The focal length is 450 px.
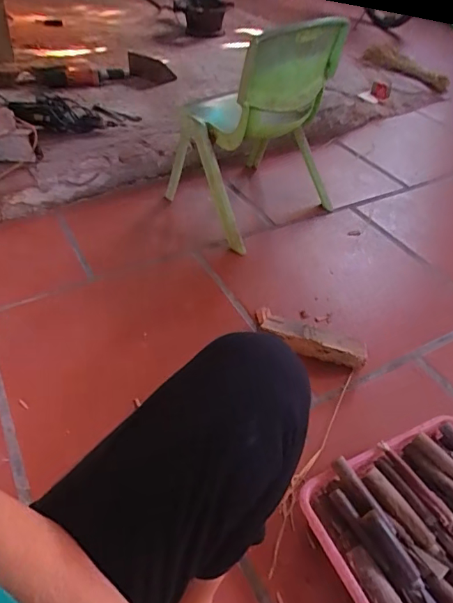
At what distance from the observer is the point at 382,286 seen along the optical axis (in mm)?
1130

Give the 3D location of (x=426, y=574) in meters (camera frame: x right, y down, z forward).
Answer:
(0.261, 0.357, 0.593)

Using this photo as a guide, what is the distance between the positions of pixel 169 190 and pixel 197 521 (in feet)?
3.56

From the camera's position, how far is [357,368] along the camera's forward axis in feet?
2.99

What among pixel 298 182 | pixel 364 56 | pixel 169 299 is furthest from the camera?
pixel 364 56

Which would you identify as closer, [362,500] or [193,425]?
[193,425]

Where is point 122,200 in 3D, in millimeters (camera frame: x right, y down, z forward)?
(-289, -280, 1262)

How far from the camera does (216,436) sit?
373 millimetres

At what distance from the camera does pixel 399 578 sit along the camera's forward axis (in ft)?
1.90

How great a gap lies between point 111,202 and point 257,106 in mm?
473

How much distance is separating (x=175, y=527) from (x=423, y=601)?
0.41 meters

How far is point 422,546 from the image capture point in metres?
0.62

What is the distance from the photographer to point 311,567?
0.65 metres

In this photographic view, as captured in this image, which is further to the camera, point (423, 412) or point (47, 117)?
point (47, 117)

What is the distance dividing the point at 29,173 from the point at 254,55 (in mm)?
615

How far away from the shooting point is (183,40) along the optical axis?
230.1 centimetres

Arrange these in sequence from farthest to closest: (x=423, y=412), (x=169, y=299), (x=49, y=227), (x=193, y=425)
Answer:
(x=49, y=227)
(x=169, y=299)
(x=423, y=412)
(x=193, y=425)

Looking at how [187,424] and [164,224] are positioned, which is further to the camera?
[164,224]

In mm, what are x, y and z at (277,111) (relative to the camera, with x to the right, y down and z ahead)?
(118, -446, 1064)

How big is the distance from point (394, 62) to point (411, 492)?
2.48m

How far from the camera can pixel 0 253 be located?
1.11m

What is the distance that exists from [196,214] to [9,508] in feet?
3.27

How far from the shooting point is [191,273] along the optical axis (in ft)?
3.49
